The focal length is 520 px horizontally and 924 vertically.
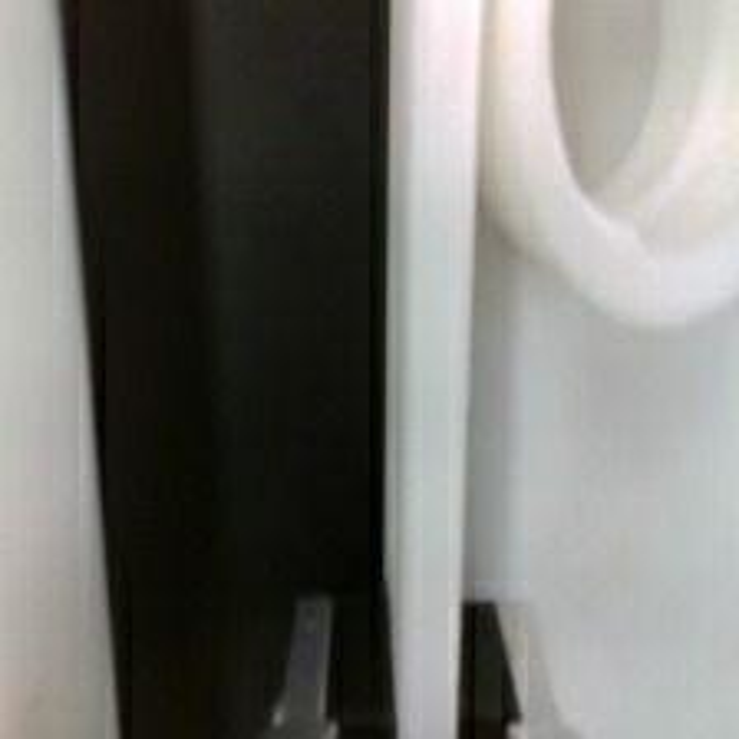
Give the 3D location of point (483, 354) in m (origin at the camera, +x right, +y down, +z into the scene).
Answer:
(0.021, -0.001, 0.103)

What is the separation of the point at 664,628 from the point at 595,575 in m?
0.018

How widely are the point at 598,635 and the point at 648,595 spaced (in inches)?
0.45

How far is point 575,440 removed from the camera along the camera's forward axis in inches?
4.17

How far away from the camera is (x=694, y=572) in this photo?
11.1 centimetres

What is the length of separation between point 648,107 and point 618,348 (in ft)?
0.086

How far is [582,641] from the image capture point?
4.38 inches

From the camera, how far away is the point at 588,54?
9.6 cm

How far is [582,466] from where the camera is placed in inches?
4.20

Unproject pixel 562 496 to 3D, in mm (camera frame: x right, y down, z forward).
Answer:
(38, 15, 107)

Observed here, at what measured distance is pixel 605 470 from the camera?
107 millimetres

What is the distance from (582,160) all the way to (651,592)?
54mm

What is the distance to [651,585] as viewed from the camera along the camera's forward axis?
11.1cm

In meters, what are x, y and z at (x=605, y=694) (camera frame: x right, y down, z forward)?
(0.050, 0.040, 0.113)

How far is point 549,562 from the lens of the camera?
109 millimetres

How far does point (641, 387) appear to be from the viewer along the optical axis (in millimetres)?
105

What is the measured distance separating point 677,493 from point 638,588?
0.014 metres

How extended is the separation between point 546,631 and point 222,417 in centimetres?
7.1
